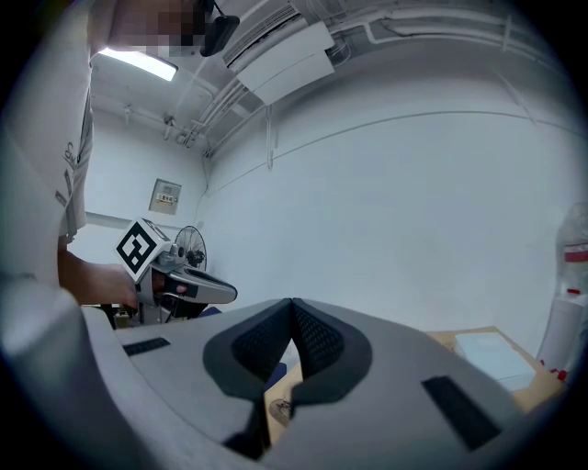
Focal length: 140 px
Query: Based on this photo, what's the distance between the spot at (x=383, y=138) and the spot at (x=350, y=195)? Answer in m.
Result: 0.48 metres
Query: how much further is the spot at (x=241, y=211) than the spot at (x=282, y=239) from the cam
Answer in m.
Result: 0.40 metres
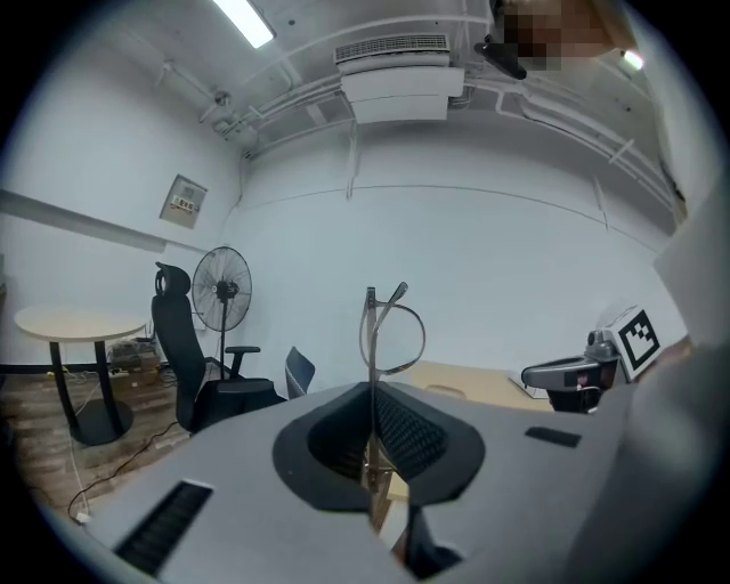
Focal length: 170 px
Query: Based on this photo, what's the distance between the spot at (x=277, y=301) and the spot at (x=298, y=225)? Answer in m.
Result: 0.77 metres
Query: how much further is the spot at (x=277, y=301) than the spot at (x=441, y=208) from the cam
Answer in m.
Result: 0.32 metres
